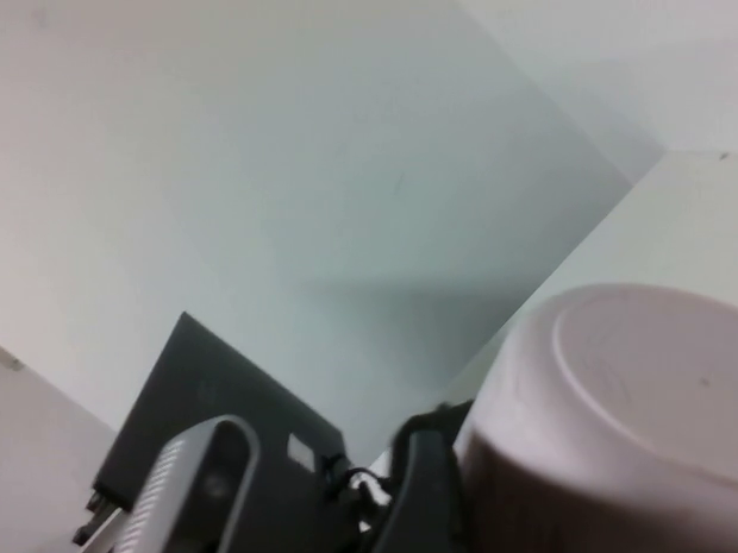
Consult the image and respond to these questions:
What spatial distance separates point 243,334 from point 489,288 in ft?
1.401

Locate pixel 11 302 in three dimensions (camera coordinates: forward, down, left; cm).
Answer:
(126.1, 4.6, 62.4)

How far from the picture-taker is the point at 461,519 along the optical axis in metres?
0.081

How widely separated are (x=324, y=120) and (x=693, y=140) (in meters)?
0.505

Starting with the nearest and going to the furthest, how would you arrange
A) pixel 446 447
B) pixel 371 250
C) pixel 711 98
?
1. pixel 446 447
2. pixel 711 98
3. pixel 371 250

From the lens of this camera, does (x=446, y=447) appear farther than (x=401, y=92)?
No

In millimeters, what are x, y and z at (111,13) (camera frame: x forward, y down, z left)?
(1025, -372, 364)

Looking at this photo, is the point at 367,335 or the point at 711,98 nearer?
the point at 711,98

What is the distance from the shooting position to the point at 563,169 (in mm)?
1102

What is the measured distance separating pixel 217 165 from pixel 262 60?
0.177 metres

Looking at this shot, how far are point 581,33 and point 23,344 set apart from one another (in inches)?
41.63

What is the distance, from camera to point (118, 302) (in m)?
1.231

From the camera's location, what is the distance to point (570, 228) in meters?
1.139

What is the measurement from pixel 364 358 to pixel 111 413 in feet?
1.625

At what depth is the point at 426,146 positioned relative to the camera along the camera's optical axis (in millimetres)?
1086

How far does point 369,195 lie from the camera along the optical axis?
1.122 meters

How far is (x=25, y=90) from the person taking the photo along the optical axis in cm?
109.1

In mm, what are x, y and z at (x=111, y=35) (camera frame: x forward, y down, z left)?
(1039, -346, 369)

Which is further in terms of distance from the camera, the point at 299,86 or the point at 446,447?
the point at 299,86

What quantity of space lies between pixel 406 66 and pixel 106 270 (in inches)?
23.50

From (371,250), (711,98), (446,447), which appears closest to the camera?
(446,447)

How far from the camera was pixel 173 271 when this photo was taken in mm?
1193

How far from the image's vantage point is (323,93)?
1053 millimetres
